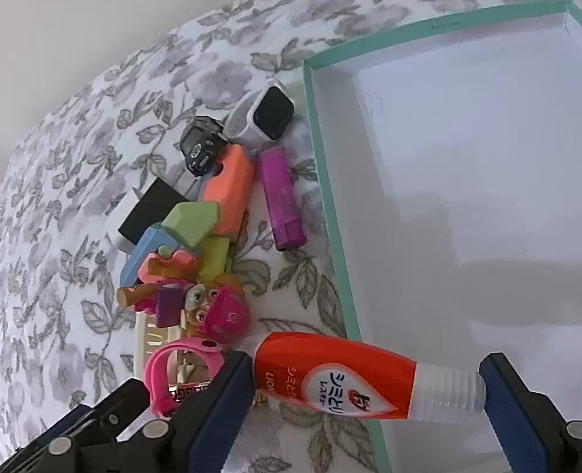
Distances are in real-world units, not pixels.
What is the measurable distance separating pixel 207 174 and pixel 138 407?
16.6 centimetres

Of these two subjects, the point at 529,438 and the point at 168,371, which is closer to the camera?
the point at 529,438

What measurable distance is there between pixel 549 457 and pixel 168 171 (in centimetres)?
33.2

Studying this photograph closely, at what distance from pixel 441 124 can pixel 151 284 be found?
209mm

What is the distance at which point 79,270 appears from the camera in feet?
1.09

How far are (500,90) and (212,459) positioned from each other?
26.1cm

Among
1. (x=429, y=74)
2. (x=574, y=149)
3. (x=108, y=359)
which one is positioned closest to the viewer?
(x=574, y=149)

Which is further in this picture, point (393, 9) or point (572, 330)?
point (393, 9)

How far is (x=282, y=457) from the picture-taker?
0.593 ft

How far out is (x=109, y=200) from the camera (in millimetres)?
347

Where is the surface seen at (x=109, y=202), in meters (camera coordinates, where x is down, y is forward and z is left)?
(-0.037, 0.346, 0.191)

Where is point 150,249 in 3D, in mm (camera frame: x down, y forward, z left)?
(7, 229, 94)

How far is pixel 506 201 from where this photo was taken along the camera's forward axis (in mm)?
177

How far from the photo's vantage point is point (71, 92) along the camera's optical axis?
1.978 ft

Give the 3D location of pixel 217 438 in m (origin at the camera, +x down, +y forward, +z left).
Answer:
(0.051, 0.082, 0.021)

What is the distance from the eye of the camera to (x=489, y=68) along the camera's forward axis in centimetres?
21.6

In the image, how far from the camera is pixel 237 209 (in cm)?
24.5

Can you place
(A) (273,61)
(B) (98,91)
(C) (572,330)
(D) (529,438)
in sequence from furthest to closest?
(B) (98,91), (A) (273,61), (C) (572,330), (D) (529,438)

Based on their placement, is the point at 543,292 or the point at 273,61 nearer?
the point at 543,292

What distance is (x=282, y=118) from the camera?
26.8 cm

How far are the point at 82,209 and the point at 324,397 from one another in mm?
381

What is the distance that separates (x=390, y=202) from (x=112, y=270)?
0.25m

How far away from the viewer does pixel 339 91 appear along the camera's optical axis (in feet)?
0.86
